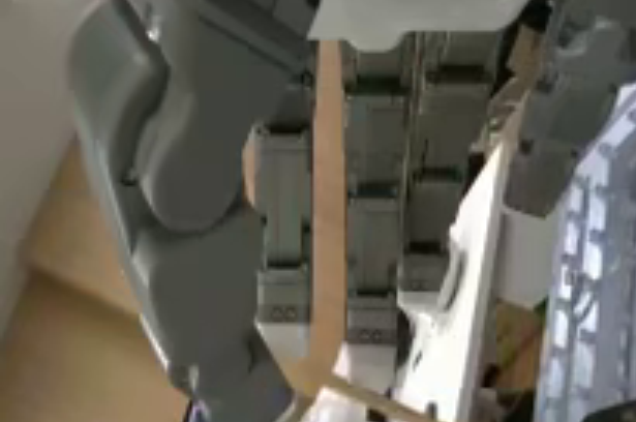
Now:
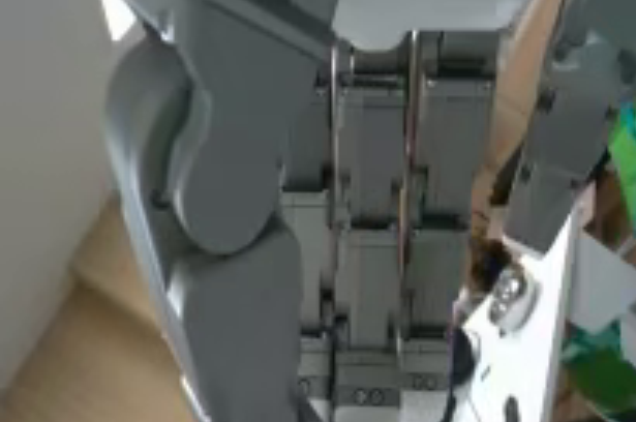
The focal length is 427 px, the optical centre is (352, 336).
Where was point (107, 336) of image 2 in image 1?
[70, 322]
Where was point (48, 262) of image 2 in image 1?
out of view
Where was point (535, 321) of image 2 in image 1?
[458, 307]
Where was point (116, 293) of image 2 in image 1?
[72, 276]
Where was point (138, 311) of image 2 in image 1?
[97, 293]
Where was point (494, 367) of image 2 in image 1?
[424, 355]
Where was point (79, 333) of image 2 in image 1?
[40, 324]
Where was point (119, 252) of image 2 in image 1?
[70, 232]
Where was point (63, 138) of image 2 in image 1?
out of view
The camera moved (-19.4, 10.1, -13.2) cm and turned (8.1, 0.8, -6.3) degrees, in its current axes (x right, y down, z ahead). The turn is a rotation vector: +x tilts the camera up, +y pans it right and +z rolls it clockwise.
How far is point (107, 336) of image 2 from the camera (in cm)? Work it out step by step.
Match in image 1: (70, 322)
Lens distortion: small
With the camera's turn undone = (70, 322) rotated by (-8.1, -0.8, 6.3) degrees = (61, 351)
Shift in x = 61 - 107 = -46 px
Pixels from centre = 61 - 352 = -291 px
Depth = (focal length × move right - pixels from centre × move ahead) / shift = (427 × (-19.4) - (-291) × (-13.2)) / (-46) = (-8283.8 - 3841.2) / (-46) = -12125 / (-46) = 263.6 cm
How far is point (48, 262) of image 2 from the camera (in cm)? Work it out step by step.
Match in image 1: out of view, so can't triangulate
Estimated depth ≈ 235.6 cm
